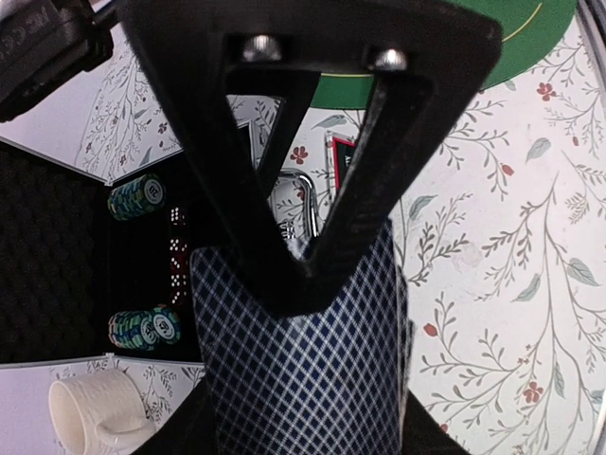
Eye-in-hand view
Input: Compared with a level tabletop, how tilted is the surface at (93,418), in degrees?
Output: 80°
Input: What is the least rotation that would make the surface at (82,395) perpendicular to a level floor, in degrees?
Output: 8°
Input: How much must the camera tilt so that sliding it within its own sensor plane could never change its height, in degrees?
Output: 25°
